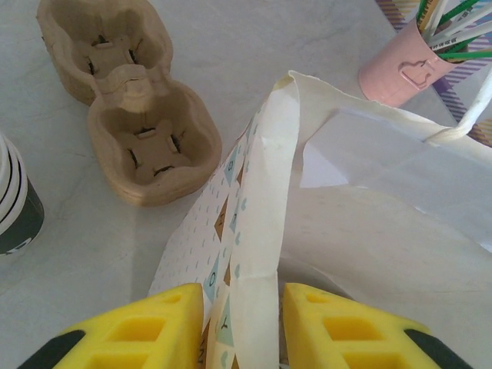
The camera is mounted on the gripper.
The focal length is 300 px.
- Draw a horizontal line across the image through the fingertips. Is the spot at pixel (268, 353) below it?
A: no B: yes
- B
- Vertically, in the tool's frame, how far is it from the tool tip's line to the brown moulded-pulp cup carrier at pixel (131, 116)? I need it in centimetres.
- 0.7 centimetres up
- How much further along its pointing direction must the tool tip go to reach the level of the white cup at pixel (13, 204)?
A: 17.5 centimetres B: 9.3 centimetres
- B
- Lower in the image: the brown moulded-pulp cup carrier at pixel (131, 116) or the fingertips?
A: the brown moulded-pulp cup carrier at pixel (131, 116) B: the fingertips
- B
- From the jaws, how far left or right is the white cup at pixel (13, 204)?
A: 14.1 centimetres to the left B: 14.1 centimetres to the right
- A
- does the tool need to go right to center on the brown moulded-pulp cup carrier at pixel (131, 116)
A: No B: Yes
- A
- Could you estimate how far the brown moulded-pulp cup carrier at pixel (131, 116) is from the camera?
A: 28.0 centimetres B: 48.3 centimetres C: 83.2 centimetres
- A
